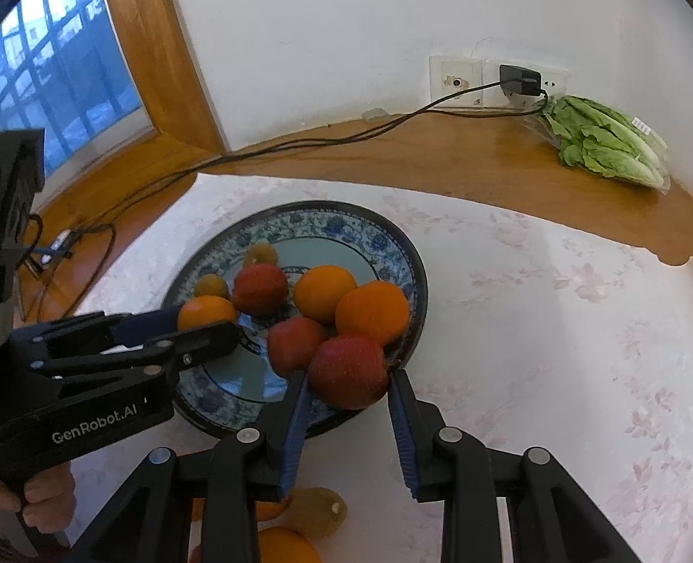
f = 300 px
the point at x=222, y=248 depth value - 22 cm.
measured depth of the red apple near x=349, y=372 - 10 cm.
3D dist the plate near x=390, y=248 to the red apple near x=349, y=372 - 10 cm.
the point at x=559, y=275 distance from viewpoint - 17 cm.
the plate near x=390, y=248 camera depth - 19 cm.
